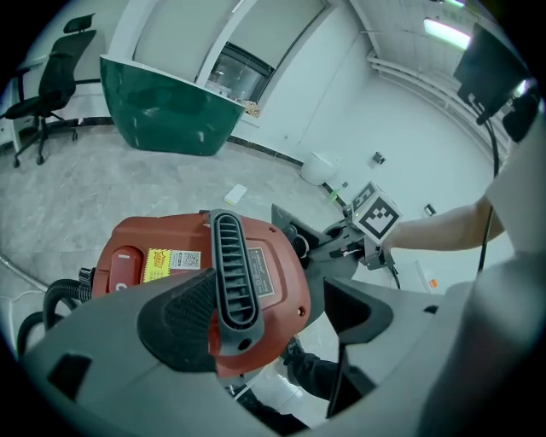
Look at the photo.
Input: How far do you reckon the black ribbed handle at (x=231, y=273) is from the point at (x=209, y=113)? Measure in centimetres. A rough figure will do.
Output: Approximately 108 centimetres
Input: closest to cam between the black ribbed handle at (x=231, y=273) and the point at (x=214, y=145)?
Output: The black ribbed handle at (x=231, y=273)
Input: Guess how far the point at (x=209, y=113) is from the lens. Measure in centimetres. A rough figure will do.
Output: Approximately 72 centimetres
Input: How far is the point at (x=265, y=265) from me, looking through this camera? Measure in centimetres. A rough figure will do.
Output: Approximately 13 centimetres
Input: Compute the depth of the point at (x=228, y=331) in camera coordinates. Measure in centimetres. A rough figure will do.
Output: Approximately 7 centimetres
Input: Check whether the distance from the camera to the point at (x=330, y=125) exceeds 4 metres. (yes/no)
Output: No
